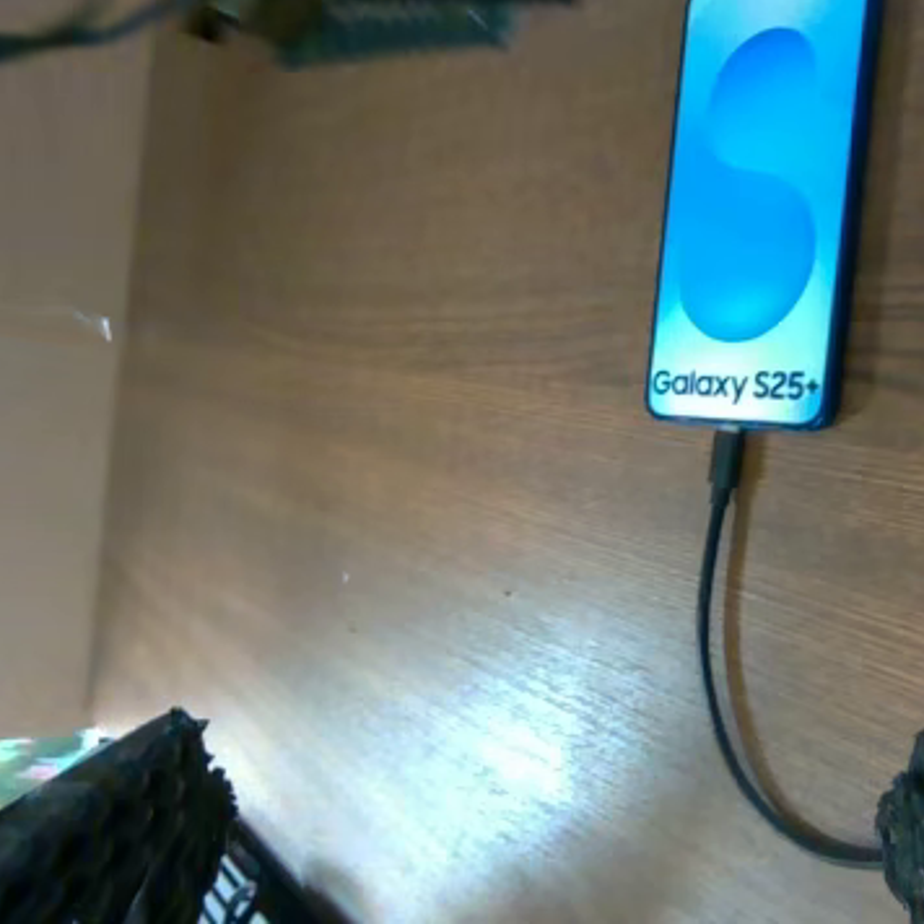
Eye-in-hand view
Operator: how much to move the arm left or right and up or down so it lines up with the phone near x=782, y=42
Robot: The move is 0.070 meters to the right and 0.080 meters up.
Operator: Please estimate how far the phone near x=782, y=42 lies ahead of the gripper tips along its pointing axis.
Robot: Something like 0.234 meters.
